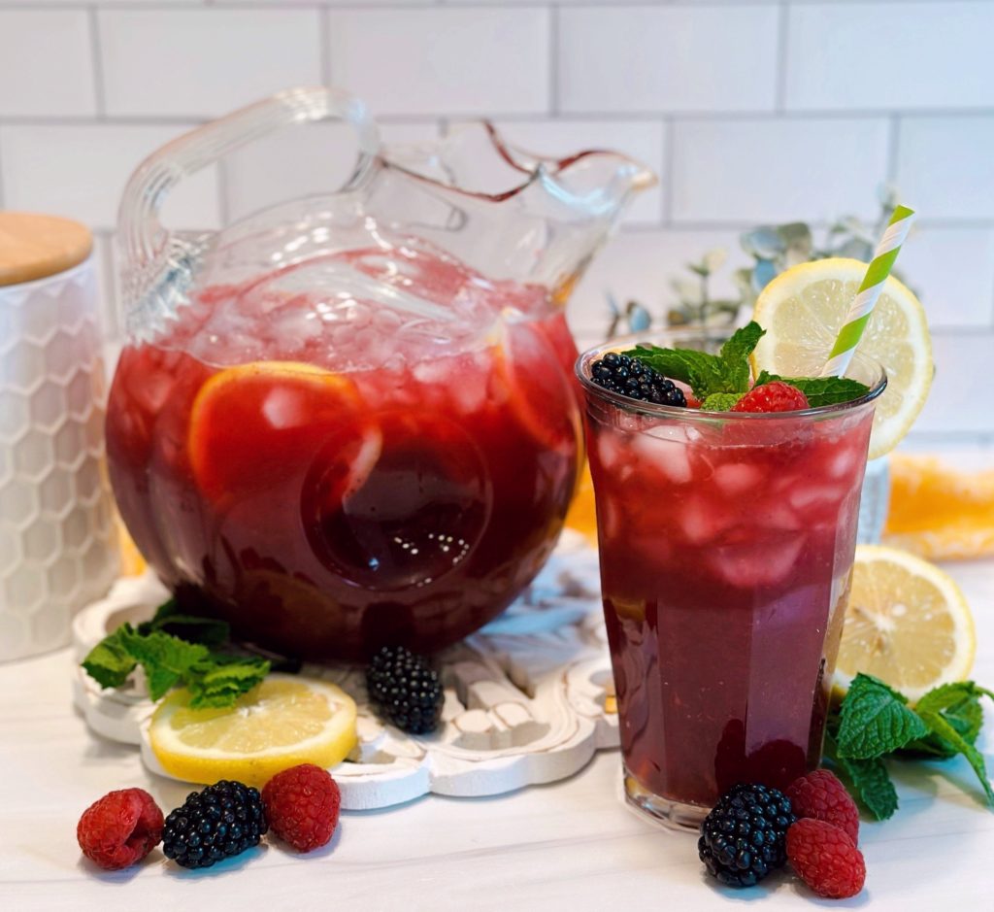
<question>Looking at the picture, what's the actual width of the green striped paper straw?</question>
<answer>Looks like 0.006 m.</answer>
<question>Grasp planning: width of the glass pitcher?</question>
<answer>My estimate is 0.178 m.</answer>
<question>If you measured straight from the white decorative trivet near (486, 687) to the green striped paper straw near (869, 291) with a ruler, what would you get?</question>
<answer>About 0.184 m, straight-line.</answer>
